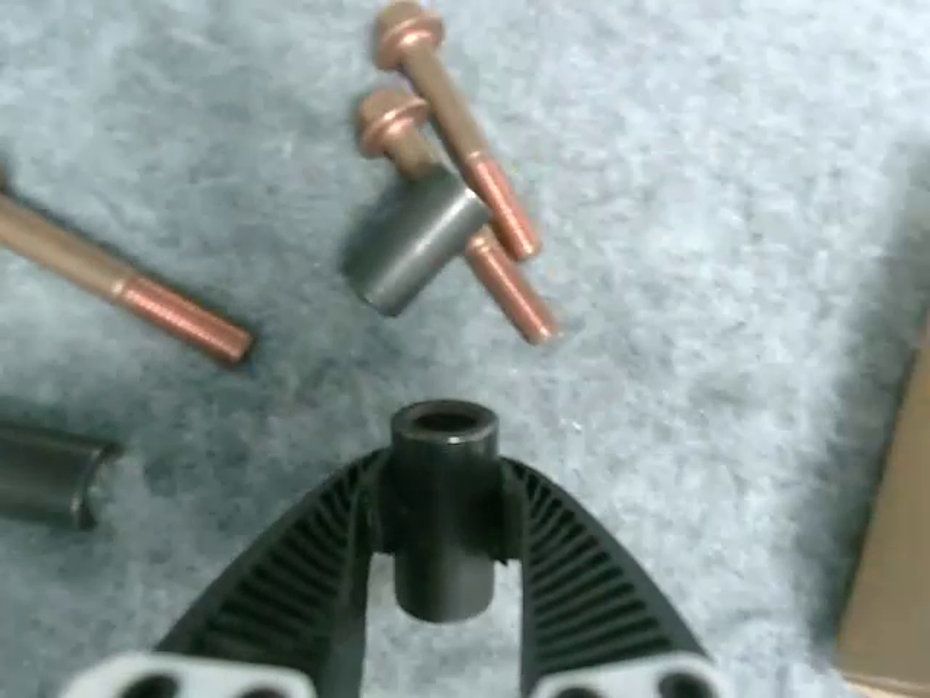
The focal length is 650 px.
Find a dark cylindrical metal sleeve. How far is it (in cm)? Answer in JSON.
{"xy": [430, 226], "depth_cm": 14.7}
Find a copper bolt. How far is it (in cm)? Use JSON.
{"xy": [409, 32], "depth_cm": 16.7}
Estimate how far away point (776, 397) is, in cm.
17.3
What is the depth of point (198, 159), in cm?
15.7
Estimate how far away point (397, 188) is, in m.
0.167
